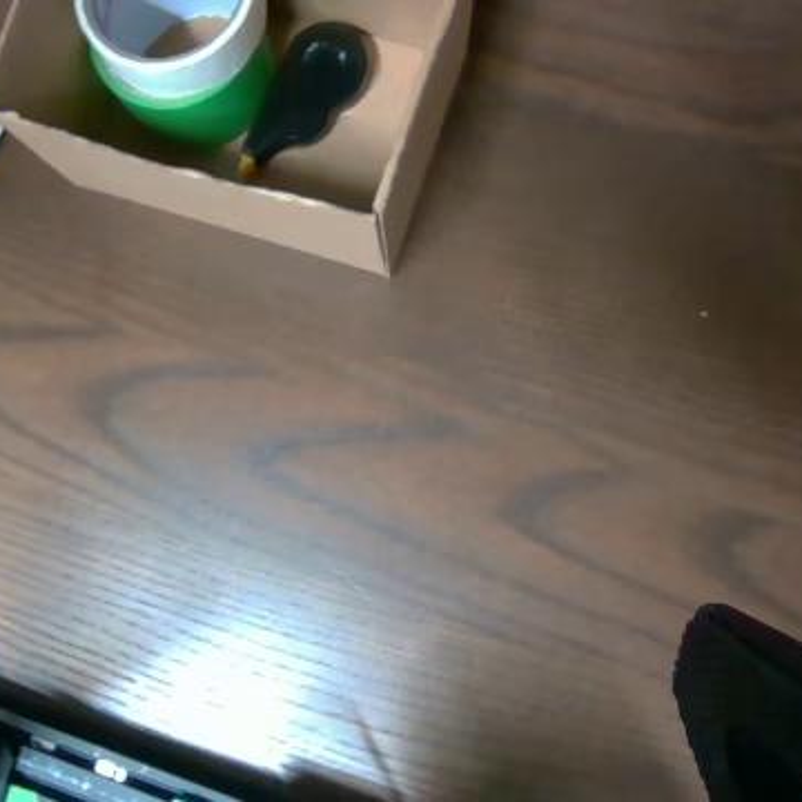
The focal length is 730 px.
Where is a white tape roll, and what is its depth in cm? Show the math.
Location: (190, 79)
Edges: (96, 49), (252, 49)
Span in the image = 252 - 96 = 156 px
Actual span ≈ 6.9 cm
Depth = focal length * actual span / span in the image = 730 * 6.9 / 156 = 32.3 cm
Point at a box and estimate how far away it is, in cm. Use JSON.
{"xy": [174, 177], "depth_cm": 31.6}
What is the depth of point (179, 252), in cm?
40.4
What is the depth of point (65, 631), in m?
0.390
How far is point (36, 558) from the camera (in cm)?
39.6
